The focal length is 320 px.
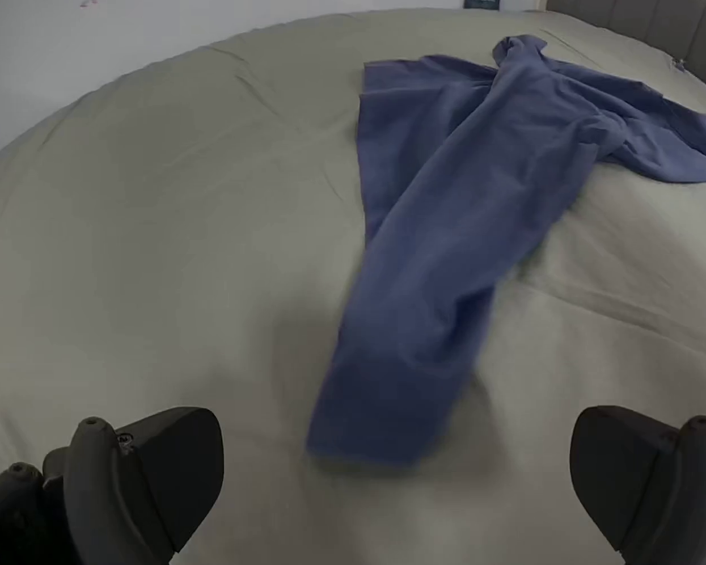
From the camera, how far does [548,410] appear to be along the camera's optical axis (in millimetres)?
130

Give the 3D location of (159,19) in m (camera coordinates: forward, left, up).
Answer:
(0.578, 0.562, 0.683)

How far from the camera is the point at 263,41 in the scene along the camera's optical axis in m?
0.53

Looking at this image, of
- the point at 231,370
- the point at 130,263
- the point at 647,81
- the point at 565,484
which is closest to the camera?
the point at 565,484

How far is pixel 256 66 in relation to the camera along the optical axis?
41.8 centimetres

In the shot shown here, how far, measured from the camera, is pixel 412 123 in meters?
0.26

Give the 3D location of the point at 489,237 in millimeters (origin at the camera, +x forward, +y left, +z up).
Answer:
(183, -83, 27)

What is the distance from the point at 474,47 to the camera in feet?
1.38

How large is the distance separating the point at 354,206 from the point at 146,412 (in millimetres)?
181

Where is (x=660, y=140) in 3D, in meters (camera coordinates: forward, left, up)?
(0.243, -0.373, 0.170)

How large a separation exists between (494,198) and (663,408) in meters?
0.18

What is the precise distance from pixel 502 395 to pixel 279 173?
0.717ft

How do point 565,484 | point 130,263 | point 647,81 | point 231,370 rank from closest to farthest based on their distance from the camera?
point 565,484
point 231,370
point 130,263
point 647,81

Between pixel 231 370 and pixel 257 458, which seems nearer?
pixel 257 458

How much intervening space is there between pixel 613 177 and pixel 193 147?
41.2cm

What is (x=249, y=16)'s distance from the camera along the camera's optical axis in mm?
671

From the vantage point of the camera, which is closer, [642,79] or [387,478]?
[387,478]

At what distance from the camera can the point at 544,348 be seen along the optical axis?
0.487ft

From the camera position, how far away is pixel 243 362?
16.0 centimetres

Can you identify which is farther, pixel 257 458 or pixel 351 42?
pixel 351 42

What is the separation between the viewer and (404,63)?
34.0 centimetres

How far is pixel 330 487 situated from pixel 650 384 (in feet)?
0.59

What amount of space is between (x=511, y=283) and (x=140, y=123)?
18.64 inches
